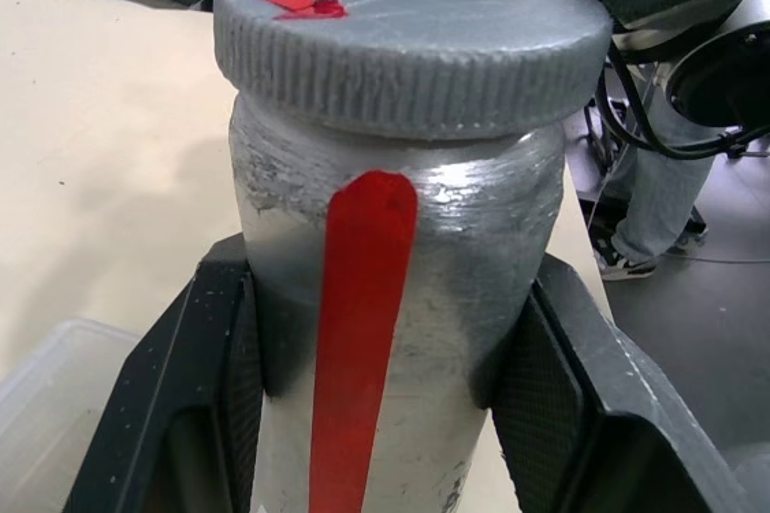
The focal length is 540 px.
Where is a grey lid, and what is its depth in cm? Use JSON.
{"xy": [521, 69], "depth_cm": 5.4}
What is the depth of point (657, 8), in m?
0.07
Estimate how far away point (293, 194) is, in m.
0.06
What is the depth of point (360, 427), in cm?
7.4
